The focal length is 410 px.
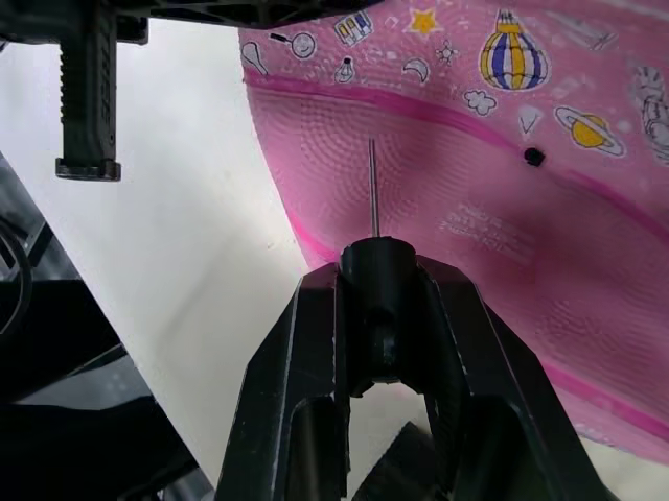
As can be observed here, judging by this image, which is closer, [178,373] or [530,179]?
[530,179]

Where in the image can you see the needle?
(373, 189)

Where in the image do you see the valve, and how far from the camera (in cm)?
[534,157], 13.7 cm

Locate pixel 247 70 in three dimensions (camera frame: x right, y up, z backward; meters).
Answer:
(-0.029, 0.057, -0.135)

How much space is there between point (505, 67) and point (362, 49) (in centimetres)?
4.7

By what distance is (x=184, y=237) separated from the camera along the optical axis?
0.927ft

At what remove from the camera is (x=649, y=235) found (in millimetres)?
123

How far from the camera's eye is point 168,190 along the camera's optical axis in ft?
0.97

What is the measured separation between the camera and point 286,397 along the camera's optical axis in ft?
0.20

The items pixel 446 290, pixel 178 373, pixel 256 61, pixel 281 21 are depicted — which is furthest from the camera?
pixel 178 373

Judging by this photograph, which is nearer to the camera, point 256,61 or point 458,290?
point 458,290

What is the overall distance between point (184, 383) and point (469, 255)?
0.21 metres

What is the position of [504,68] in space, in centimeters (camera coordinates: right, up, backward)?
(5.5, 5.6, -13.2)

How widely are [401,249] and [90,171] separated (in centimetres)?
9.0

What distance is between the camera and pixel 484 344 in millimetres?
65

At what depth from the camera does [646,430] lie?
113 millimetres

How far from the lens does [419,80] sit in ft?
0.45

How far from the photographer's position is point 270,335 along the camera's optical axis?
0.07 meters

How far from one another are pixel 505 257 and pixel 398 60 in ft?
0.24
